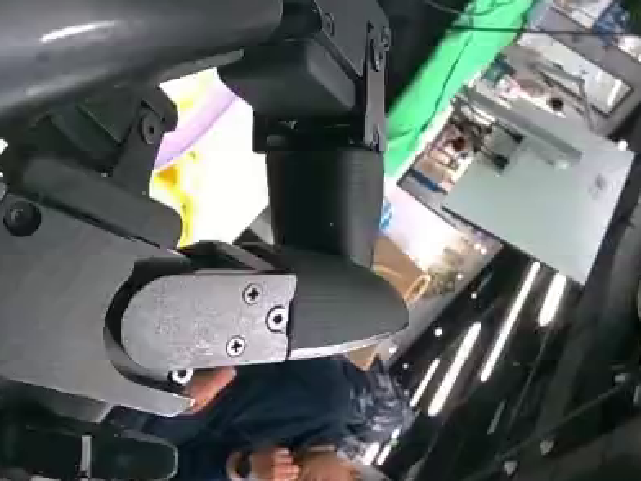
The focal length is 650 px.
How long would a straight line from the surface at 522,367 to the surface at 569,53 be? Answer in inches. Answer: About 102.5 inches
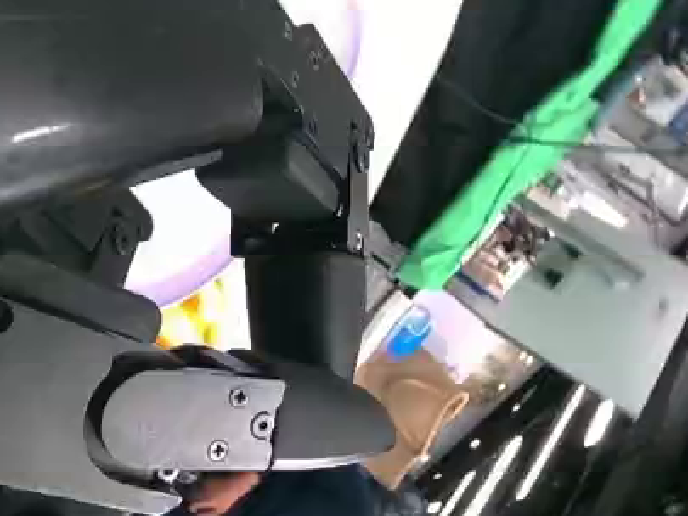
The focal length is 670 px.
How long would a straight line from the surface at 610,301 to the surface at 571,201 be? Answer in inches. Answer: About 10.3 inches
